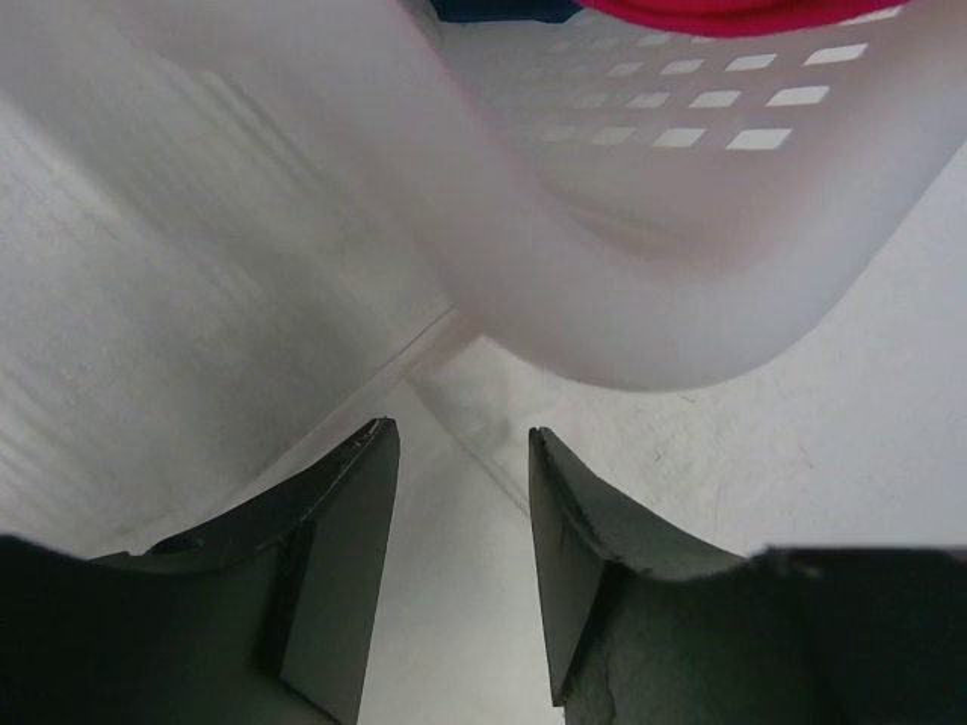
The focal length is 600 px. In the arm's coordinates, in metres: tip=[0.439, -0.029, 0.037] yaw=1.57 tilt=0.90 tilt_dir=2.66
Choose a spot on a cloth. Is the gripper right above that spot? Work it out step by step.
Cloth: at (722, 26)
Spot straight below the gripper: (426, 422)
Error right in the image ≈ 0.000 m
Error up in the image ≈ 0.070 m
Image right, in the arm's axes = (cos(yaw), sin(yaw)) = (cos(1.57), sin(1.57)) = (0.001, 1.000)
Image up, in the arm's axes = (-sin(yaw), cos(yaw)) = (-1.000, 0.001)
Move = error right × image right + error up × image up = 0.000 × (0.001, 1.000) + 0.070 × (-1.000, 0.001) = (-0.070, 0.000) m
Target = tip + move = (0.439, -0.029) + (-0.070, 0.000) = (0.369, -0.029) m
Length of the move = √((-0.070)² + 0.000²) = 0.070 m
Lined up (within 0.02 m)? 0.070 ≥ 0.02, so no
